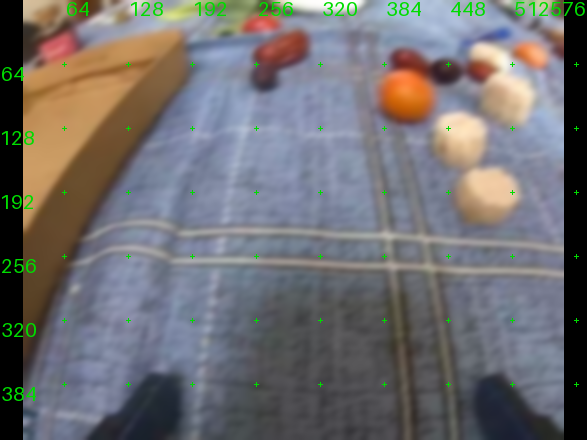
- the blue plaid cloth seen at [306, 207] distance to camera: 15.7 cm
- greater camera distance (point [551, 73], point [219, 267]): Point [551, 73]
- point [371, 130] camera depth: 19.4 cm
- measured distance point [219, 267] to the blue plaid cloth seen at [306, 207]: 4.6 cm
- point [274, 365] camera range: 11.2 cm
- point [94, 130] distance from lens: 15.5 cm
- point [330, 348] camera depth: 11.4 cm
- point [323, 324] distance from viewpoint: 12.1 cm
